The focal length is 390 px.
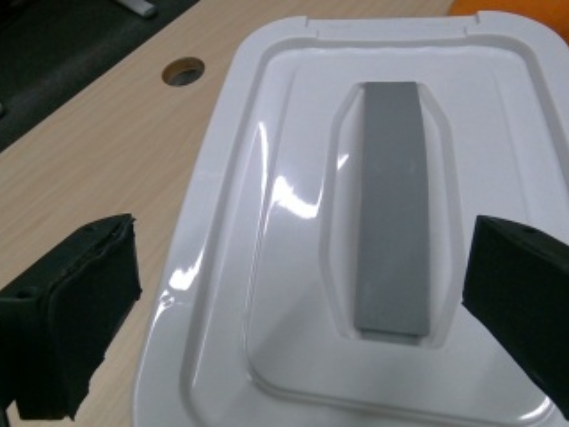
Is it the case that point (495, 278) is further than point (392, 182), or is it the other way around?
point (392, 182)

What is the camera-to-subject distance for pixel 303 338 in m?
0.14

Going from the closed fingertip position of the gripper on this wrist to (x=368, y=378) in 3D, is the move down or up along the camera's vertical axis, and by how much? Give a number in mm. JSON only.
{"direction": "down", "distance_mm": 46}

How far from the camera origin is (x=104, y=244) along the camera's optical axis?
7.8cm

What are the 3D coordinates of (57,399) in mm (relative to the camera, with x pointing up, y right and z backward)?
(-32, -39, -63)

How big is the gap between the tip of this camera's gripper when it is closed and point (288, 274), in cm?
4.0

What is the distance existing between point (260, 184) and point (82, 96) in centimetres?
35.1

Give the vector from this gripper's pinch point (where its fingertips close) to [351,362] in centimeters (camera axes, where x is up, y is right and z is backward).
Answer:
(-4.2, 1.8, -1.7)

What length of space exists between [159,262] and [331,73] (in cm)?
19.4

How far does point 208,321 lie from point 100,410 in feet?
0.55

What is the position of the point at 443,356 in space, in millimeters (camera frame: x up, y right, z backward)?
(-47, 53, -130)

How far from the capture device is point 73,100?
42.2 cm

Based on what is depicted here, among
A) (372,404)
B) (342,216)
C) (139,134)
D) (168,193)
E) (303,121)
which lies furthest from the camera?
(139,134)

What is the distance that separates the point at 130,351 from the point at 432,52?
26.8cm

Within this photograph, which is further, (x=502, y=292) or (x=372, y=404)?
(x=372, y=404)

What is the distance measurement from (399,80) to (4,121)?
164.0 centimetres

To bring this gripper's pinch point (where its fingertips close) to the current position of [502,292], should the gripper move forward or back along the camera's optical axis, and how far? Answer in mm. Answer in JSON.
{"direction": "back", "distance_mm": 30}

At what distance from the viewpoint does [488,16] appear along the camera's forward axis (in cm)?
21.4

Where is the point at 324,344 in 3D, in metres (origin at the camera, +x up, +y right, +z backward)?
(-0.045, 0.014, -0.135)

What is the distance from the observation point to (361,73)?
8.03 inches

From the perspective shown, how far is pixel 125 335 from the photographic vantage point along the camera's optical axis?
27.2cm

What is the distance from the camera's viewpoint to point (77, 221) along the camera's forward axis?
0.33 m

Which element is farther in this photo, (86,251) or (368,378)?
(368,378)

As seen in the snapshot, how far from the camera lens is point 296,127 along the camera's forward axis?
0.19 metres

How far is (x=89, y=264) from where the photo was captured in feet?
0.23

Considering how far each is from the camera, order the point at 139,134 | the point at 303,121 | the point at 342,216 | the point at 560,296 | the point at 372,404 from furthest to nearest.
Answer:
the point at 139,134, the point at 303,121, the point at 342,216, the point at 372,404, the point at 560,296

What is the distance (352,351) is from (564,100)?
15.0cm
